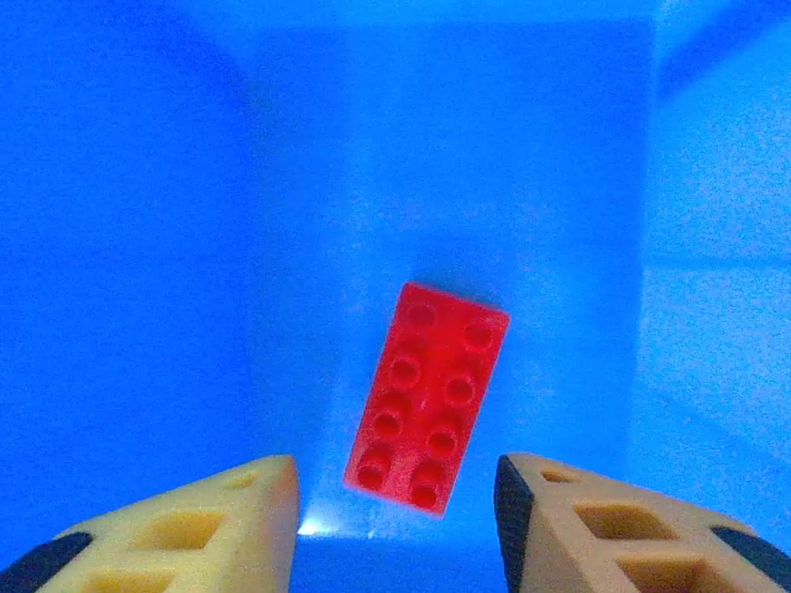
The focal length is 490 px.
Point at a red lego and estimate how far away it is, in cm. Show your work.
Location: (443, 342)
Endpoints: (391, 500), (458, 298)
Apparent size = √((458 − 391)² + (500 − 298)²) = 213 px
Physical size ≈ 6.3 cm
Distance = focal length × physical size ÷ apparent size = 490 × 6.3 ÷ 213 = 14.5 cm
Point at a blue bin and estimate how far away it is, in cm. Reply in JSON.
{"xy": [231, 178], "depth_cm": 14.1}
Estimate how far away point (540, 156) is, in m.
0.15
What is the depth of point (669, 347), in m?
0.14
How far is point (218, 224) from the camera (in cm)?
13.4
